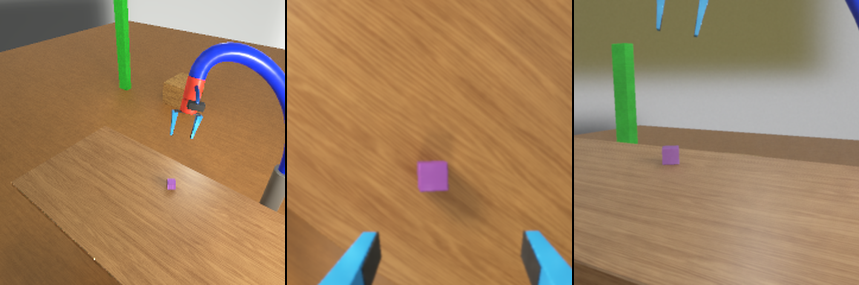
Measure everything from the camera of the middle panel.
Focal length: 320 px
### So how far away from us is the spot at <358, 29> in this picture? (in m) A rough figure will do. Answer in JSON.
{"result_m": 0.40}

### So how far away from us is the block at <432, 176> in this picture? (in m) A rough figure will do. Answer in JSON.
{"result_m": 0.37}

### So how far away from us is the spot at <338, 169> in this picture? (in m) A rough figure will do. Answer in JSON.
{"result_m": 0.39}

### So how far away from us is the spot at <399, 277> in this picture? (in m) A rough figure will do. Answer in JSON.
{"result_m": 0.40}

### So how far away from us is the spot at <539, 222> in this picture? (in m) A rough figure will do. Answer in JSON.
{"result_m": 0.43}

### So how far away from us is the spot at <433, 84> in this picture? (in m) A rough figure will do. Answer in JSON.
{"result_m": 0.41}

